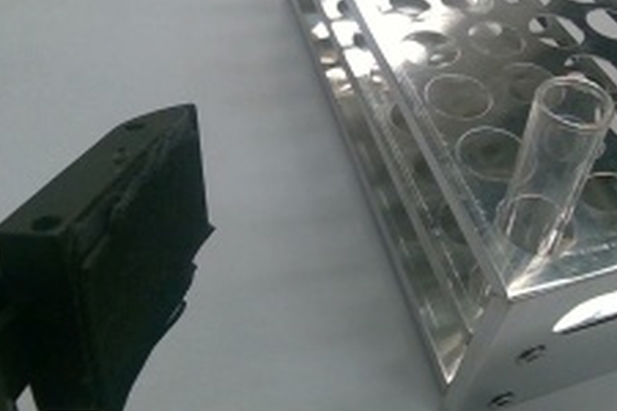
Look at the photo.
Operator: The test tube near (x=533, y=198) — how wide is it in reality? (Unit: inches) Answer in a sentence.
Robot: The true width of the test tube near (x=533, y=198) is 0.6 inches.
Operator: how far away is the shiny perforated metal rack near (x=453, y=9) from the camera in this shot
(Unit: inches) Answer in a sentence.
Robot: The distance between the camera and the shiny perforated metal rack near (x=453, y=9) comes out to 8.1 inches.
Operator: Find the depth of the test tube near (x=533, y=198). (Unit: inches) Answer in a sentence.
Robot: The test tube near (x=533, y=198) sits 5.1 inches from the camera.
